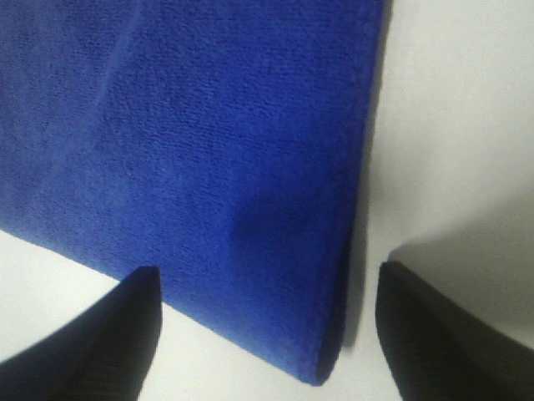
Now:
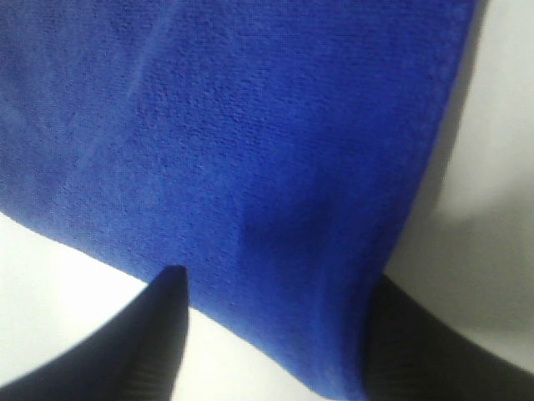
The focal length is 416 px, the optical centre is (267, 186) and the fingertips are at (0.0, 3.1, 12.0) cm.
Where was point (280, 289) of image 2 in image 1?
[234, 278]
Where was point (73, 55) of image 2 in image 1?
[46, 69]
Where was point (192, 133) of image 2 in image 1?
[153, 138]
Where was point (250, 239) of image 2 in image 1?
[208, 234]
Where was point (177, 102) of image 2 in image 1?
[138, 110]
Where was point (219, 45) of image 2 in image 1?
[172, 59]
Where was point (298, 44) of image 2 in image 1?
[240, 57]
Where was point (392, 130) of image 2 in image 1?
[328, 130]
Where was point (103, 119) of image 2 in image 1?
[73, 128]
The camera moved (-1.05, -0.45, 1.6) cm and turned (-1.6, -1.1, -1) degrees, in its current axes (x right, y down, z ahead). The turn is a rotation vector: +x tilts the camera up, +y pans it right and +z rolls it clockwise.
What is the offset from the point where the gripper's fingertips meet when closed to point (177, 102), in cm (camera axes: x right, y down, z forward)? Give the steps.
Same point in image 1: (138, 110)
Lens distortion: small, but the parallax is too slight for a reliable depth
Estimated depth ≈ 13.4 cm
Right of the camera = (x − centre x) × depth / focal length = (177 − 267) × 13.4 / 416 = -2.9 cm
Down from the camera = (y − centre y) × depth / focal length = (102 − 186) × 13.4 / 416 = -2.7 cm
Offset = (right, down, depth) − fingertips = (-2.9, -2.7, 13.4) − (0.0, 3.1, 12.0) = (-2.9, -5.8, 1.4) cm
Would the fingertips close on that exact spot? no
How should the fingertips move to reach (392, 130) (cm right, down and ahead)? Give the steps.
Same point in image 1: (328, 130)
Lens distortion: small
With the camera's turn undone = (328, 130) rotated by (1.6, 1.1, 1) degrees = (338, 119)
Disparity in x = 338 − 392 = -54 px
Pixels from centre = 338 − 267 = 71 px
Depth = (focal length × move right − pixels from centre × move ahead) / disparity = (416 × (-1.05) − 71 × 1.6) / (-54) = (-436.8 − 113.6) / (-54) = -550.4 / (-54) = 10.2 cm
Right of the camera = (x − centre x) × depth / focal length = (392 − 267) × 10.2 / 416 = 3.1 cm
Down from the camera = (y − centre y) × depth / focal length = (130 − 186) × 10.2 / 416 = -1.4 cm
Offset = (right, down, depth) − fingertips = (3.1, -1.4, 10.2) − (0.0, 3.1, 12.0) = (3.1, -4.5, -1.8) cm
Would the fingertips close on that exact spot? no
